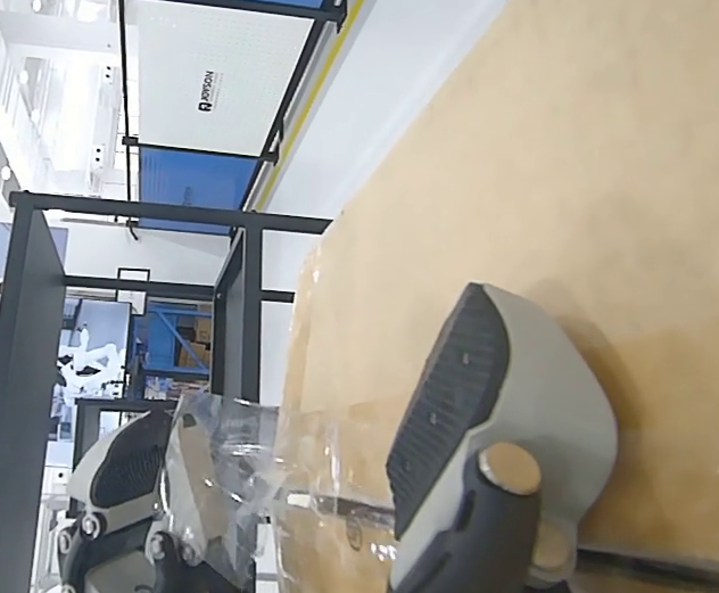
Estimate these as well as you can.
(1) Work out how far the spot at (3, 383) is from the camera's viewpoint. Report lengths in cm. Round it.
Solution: 63 centimeters
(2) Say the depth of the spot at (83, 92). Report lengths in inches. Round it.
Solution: 213 inches
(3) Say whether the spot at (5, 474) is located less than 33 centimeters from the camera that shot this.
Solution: no
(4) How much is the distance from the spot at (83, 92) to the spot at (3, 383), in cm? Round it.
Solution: 586 centimeters
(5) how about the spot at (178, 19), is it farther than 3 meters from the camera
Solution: no
